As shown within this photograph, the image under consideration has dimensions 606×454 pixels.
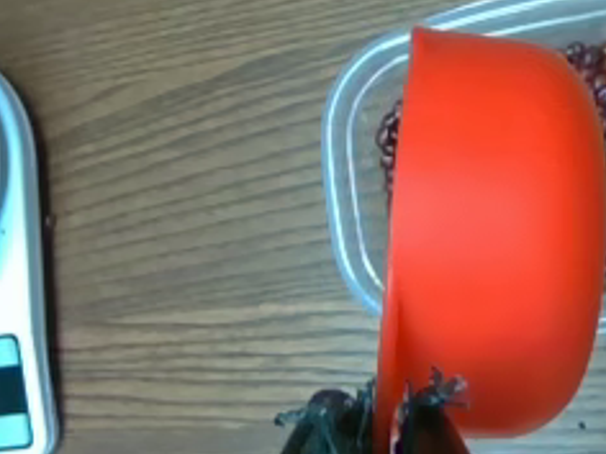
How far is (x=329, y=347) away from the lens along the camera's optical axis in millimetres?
386

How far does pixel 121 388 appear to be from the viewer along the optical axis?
42.8cm

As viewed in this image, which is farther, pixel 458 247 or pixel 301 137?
pixel 301 137

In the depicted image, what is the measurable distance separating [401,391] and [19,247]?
365mm

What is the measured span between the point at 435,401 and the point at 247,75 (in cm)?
33.4

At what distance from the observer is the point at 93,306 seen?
1.433 ft

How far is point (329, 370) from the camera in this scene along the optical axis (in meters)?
0.386

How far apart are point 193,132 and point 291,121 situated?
2.06 inches

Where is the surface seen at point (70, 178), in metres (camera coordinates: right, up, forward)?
(-0.118, 0.027, 0.447)

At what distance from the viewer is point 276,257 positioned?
15.69 inches

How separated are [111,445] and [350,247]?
189 mm

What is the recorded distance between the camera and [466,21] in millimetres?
290

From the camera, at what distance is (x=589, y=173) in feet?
0.349

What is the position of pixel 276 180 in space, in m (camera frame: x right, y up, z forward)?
(-0.011, 0.023, 0.400)

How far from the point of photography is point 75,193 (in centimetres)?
44.5

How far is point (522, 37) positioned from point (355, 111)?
0.225 ft

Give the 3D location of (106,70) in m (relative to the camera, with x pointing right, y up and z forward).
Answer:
(-0.101, 0.082, 0.442)

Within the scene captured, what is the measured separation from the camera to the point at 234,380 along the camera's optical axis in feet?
1.326

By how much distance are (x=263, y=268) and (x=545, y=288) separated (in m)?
0.302
